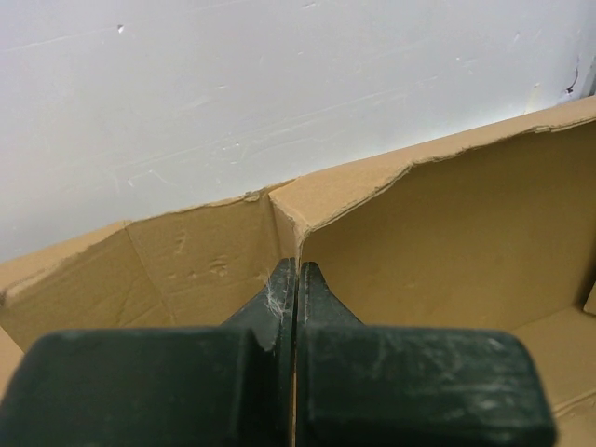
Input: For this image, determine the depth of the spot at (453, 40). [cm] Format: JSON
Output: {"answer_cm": 48.3}
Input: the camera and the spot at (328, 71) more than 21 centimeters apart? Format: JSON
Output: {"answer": true}
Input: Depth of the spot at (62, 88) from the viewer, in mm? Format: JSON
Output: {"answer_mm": 352}
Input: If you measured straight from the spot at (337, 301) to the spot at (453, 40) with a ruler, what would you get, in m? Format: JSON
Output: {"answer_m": 0.507}
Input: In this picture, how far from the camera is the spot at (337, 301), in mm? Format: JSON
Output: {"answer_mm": 100}
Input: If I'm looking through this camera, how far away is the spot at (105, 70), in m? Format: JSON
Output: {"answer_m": 0.357}
